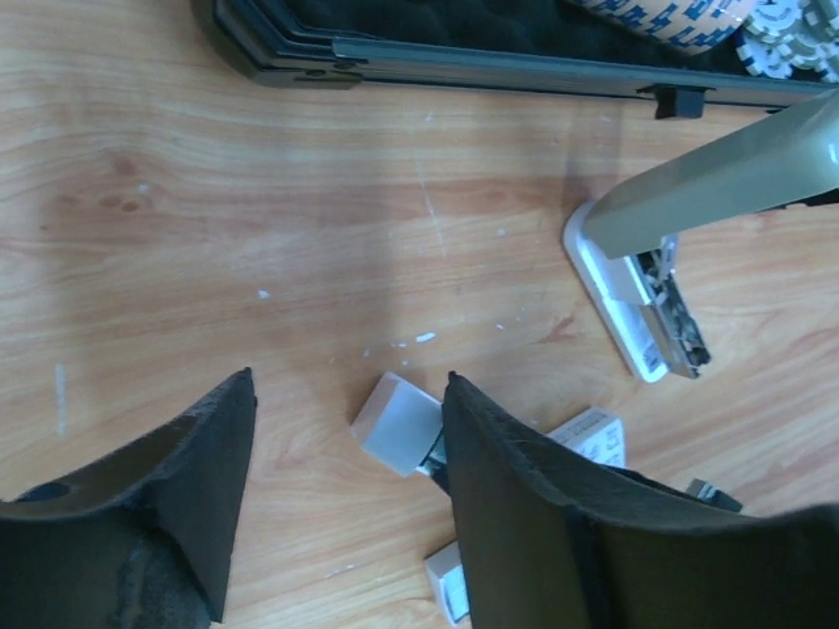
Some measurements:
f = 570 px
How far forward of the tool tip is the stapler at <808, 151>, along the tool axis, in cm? Around 4.3 cm to go.
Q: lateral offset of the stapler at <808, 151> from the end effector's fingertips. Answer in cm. 11.7 cm to the right, more or less.
